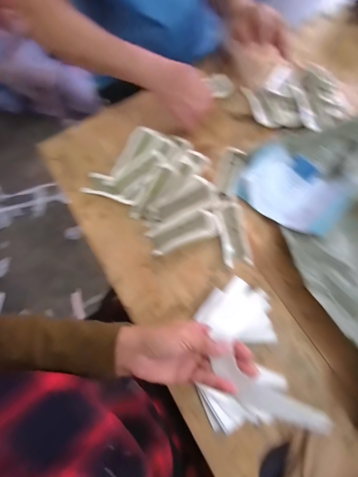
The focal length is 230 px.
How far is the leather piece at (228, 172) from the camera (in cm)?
45.7
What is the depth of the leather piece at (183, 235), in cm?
42.4
